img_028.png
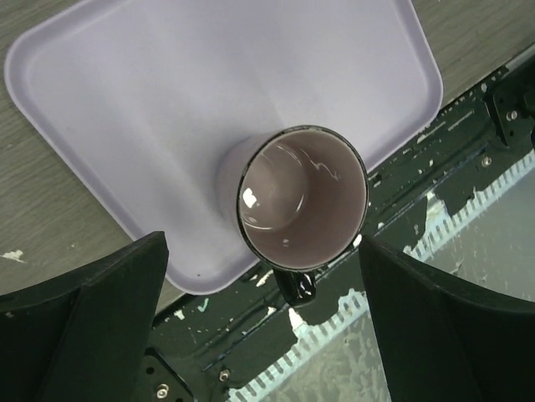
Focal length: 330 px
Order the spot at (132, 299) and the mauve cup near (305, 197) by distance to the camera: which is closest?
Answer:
spot at (132, 299)
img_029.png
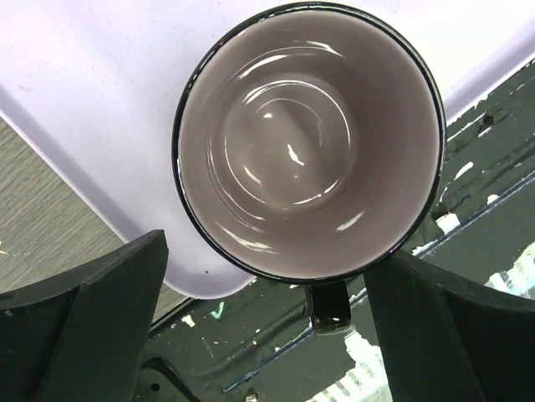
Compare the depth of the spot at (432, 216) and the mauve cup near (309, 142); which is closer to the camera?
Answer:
mauve cup near (309, 142)
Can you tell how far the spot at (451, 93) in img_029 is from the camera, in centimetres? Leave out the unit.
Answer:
18.6
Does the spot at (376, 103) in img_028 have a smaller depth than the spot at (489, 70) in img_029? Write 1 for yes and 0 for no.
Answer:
0
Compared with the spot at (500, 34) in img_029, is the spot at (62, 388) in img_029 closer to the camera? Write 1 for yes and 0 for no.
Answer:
1
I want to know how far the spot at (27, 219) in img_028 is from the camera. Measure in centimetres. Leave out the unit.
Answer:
22.5
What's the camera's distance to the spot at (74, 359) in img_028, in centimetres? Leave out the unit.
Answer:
7.8
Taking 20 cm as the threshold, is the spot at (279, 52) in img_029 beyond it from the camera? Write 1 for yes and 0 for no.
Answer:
0
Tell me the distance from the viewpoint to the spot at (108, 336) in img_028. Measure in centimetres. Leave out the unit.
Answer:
9.4
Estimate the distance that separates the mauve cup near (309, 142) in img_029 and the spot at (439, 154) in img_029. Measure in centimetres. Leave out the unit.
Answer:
5.1
